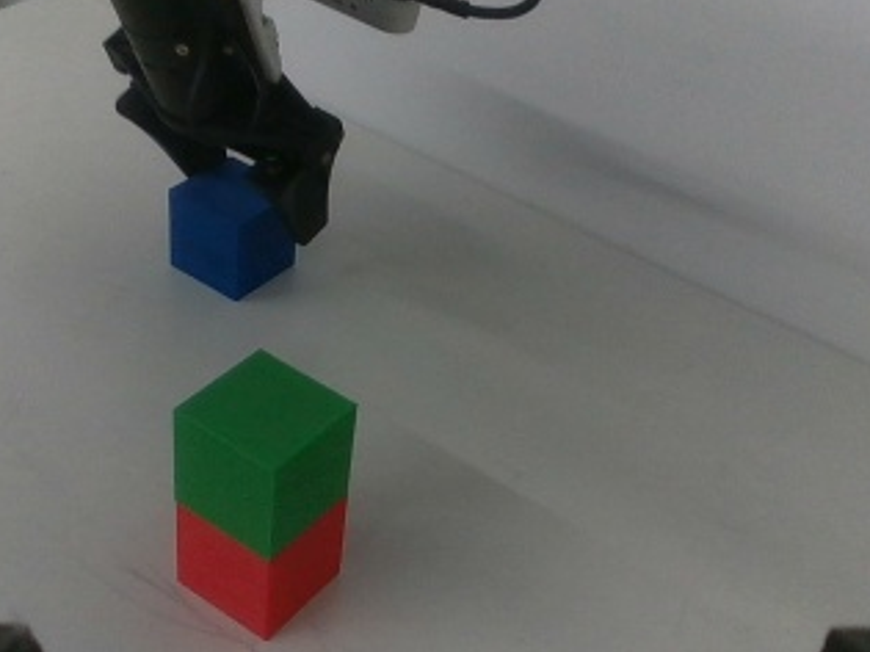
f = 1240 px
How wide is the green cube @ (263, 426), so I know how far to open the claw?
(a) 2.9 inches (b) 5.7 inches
a
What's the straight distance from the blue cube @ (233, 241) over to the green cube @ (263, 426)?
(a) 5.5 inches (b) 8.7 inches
b
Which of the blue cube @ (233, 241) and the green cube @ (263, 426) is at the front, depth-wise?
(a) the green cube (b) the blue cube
a
